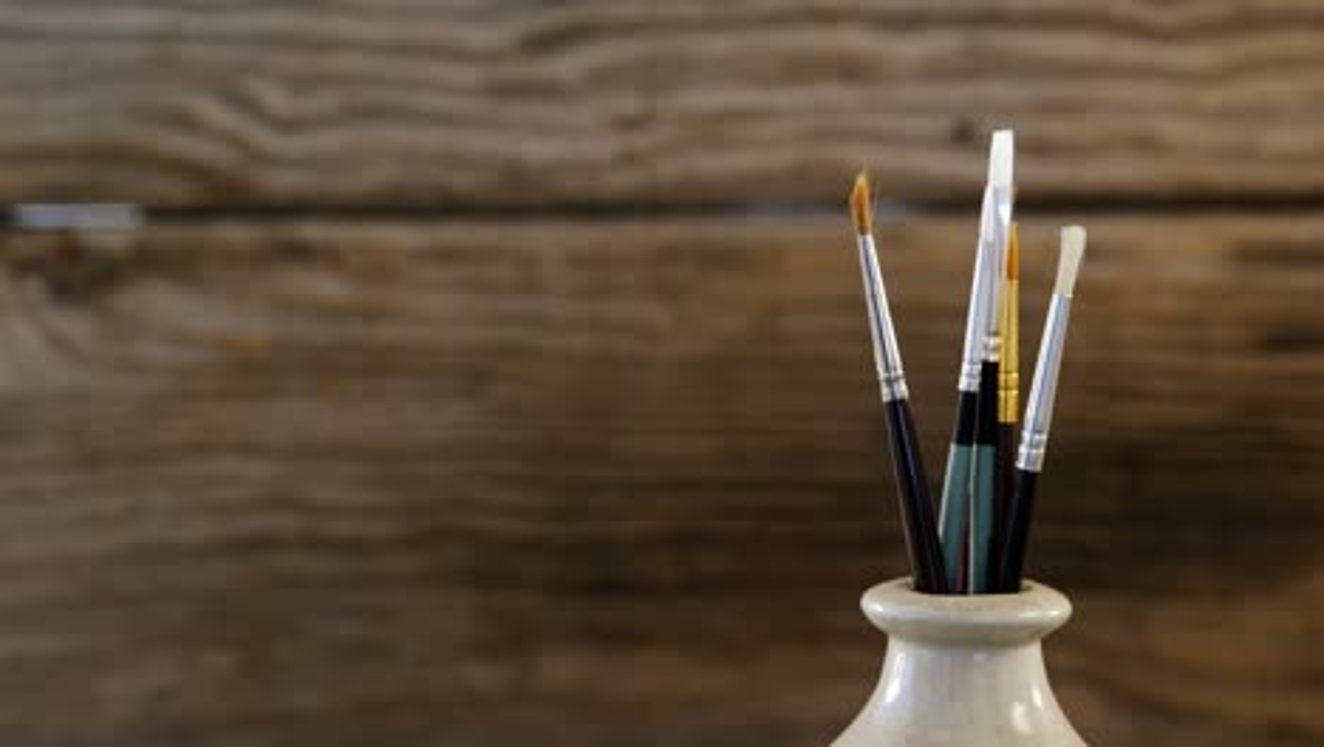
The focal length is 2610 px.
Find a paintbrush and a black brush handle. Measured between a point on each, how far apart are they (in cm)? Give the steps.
Paintbrush: at (980, 380), depth ≈ 68.7 cm
Black brush handle: at (915, 502), depth ≈ 68.4 cm
Gap in the image plane ≈ 3.6 cm
Depth gap = 68.7 − 68.4 = 0.3 cm
Total distance = √(gap in the image plane² + depth gap²) = √(3.6² + 0.3²) = 3.6 cm
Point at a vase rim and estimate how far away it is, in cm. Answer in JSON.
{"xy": [966, 615], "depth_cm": 65.8}
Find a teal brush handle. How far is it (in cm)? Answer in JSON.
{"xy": [983, 516], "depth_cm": 68.7}
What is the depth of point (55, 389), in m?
0.857
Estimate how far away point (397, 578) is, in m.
0.856
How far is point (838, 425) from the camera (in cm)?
84.8
